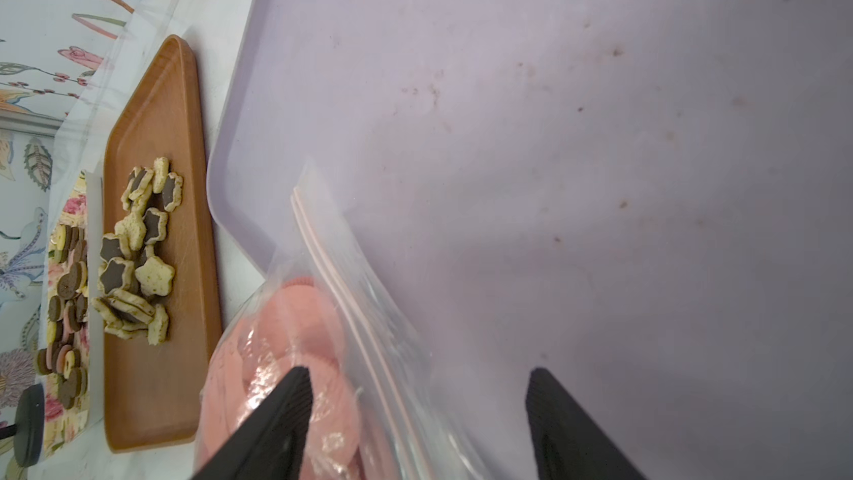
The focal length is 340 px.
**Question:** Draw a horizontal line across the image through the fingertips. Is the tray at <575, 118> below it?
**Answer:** No.

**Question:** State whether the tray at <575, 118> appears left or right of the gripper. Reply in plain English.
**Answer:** Right, as far as I can tell.

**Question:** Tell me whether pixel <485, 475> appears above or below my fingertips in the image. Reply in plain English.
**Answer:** In the image, pixel <485, 475> is below the fingertips.

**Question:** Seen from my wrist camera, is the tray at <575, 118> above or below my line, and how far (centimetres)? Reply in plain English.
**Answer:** Looks like 6.1 cm up.

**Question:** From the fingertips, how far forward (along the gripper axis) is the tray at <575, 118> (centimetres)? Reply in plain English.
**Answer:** About 4.6 cm.

